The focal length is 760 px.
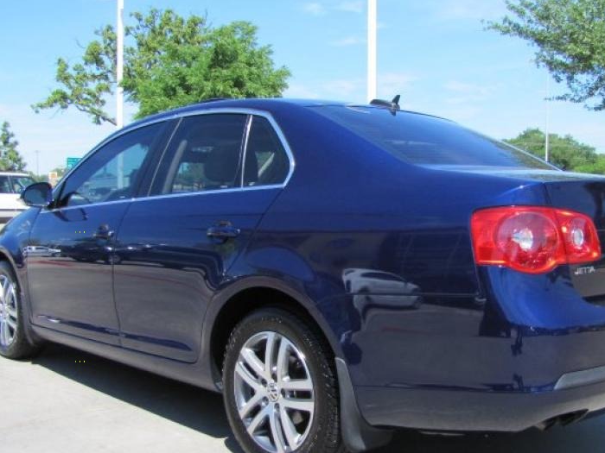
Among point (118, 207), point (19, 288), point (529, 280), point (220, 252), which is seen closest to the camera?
point (529, 280)

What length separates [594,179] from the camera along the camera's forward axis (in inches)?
119

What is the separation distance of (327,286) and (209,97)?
1793cm

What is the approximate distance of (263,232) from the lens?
3.35 meters

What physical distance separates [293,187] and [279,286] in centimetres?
46

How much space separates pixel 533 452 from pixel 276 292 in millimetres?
1528

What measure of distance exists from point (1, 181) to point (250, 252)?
22.8 meters

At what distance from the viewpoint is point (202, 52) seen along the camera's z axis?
20.8 meters

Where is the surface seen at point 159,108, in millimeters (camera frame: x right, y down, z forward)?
(-3769, -3120, 20604)

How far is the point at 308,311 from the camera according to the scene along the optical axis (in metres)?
3.07

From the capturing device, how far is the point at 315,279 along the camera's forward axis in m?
3.05

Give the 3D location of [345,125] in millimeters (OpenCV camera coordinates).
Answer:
(194, -456, 3470)

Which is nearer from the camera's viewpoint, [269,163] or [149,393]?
[269,163]

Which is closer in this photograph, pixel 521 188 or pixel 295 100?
pixel 521 188

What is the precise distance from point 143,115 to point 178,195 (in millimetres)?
17874

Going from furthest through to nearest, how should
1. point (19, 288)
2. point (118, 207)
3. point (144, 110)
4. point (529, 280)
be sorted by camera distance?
point (144, 110)
point (19, 288)
point (118, 207)
point (529, 280)

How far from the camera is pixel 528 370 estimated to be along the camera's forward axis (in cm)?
257

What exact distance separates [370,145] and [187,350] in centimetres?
138

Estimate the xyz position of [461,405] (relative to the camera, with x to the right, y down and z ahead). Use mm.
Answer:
(574, 648, 2702)

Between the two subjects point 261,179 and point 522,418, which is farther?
point 261,179

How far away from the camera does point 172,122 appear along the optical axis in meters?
4.30

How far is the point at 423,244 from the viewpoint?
277 centimetres

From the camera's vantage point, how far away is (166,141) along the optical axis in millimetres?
4280
